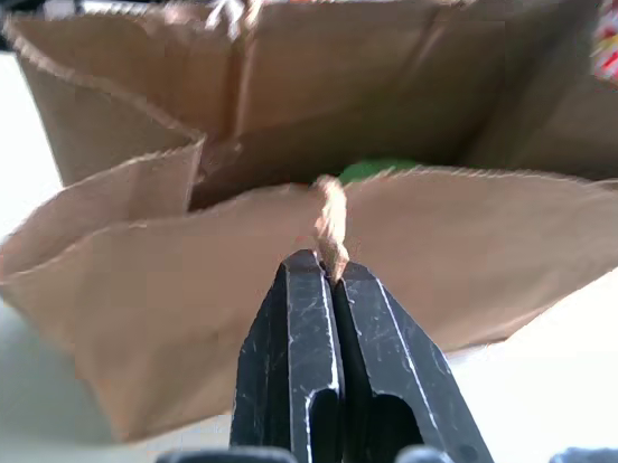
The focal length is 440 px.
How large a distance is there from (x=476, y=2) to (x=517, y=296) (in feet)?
0.425

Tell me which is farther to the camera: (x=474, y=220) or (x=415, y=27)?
(x=415, y=27)

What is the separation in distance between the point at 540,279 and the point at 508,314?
2.8 cm

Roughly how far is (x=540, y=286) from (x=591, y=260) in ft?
0.070

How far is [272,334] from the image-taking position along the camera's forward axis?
0.067 m

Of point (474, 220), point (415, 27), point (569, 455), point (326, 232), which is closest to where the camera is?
point (569, 455)

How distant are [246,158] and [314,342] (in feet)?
0.530

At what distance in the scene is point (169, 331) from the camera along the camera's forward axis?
0.393 ft

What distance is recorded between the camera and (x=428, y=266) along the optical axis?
0.147 m

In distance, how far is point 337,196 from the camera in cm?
9.2

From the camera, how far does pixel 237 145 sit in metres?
0.204

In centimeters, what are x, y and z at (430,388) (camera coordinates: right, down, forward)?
(1.6, 2.1, 6.1)

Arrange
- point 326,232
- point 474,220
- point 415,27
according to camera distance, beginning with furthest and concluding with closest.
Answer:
point 415,27
point 474,220
point 326,232

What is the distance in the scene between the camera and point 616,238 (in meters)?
0.171

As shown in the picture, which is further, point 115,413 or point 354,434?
point 115,413

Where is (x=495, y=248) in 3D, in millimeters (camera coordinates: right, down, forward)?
(63, 6, 153)

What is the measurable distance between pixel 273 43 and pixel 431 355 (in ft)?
0.443

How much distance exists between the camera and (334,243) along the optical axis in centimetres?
8.6

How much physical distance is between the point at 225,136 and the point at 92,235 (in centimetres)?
12.0

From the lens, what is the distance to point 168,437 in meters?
0.172

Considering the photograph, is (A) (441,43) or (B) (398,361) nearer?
(B) (398,361)

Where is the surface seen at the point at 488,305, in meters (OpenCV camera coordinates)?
(0.075, 0.031, 0.191)

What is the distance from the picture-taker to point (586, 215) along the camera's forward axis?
0.152 m
